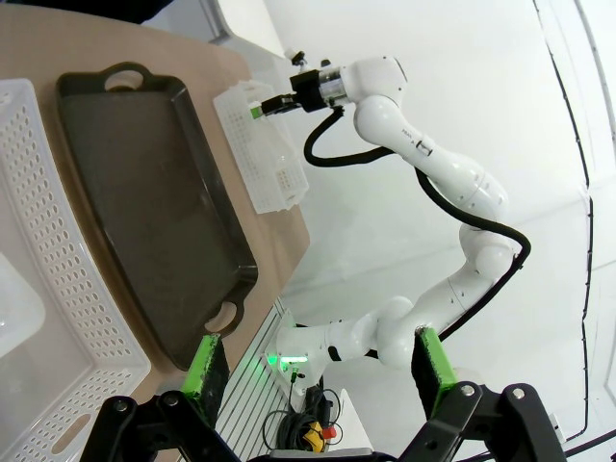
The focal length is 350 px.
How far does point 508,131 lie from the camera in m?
1.361

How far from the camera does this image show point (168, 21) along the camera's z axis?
1372mm

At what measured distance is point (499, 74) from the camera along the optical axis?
1271 mm

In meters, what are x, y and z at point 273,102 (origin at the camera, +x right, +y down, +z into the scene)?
(-0.072, -0.283, 0.706)

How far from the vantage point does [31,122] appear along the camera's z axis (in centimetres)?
21.7

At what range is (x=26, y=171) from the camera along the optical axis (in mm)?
232

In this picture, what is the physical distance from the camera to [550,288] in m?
1.561

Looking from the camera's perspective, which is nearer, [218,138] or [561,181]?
[218,138]

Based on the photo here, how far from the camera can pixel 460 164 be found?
0.625 m

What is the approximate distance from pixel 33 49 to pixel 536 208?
1.860 metres

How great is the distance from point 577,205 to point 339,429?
150.7 cm

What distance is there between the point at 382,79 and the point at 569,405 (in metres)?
2.561

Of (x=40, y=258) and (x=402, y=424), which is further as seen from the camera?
(x=402, y=424)

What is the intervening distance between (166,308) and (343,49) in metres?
1.393

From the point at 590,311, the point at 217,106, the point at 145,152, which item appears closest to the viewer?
the point at 145,152

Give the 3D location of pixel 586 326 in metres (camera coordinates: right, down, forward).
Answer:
(1.673, 0.546, 1.572)

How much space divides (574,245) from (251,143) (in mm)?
1694

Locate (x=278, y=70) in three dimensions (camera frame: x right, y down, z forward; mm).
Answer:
(-133, -760, 1490)

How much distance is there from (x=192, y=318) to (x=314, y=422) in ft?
2.437

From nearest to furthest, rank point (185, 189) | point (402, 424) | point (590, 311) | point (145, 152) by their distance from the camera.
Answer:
1. point (145, 152)
2. point (185, 189)
3. point (590, 311)
4. point (402, 424)

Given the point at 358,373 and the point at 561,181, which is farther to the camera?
the point at 358,373

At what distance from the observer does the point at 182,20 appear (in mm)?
1360

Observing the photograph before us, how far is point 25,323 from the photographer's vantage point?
176 millimetres
